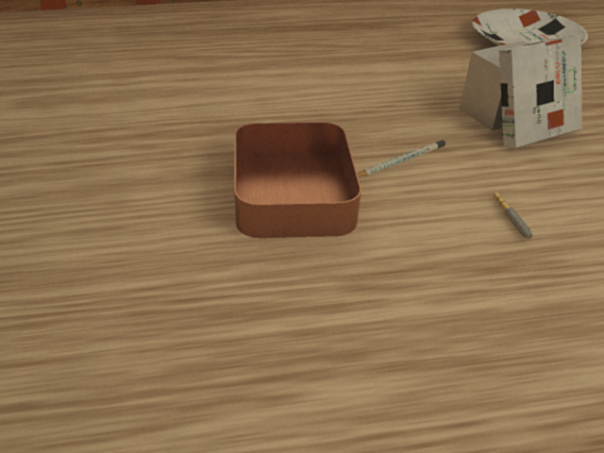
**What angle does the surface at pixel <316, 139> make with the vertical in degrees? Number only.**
0

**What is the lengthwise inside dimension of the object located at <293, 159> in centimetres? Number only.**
15.3

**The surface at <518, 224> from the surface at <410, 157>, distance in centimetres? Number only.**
15.3

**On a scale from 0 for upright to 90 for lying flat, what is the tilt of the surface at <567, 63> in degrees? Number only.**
23

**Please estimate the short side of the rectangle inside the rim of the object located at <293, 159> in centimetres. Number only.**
12.1

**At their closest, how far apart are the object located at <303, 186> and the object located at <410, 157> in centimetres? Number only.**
0.5

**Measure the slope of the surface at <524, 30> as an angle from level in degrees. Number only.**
1

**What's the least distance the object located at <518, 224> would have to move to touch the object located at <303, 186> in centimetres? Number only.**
15.1

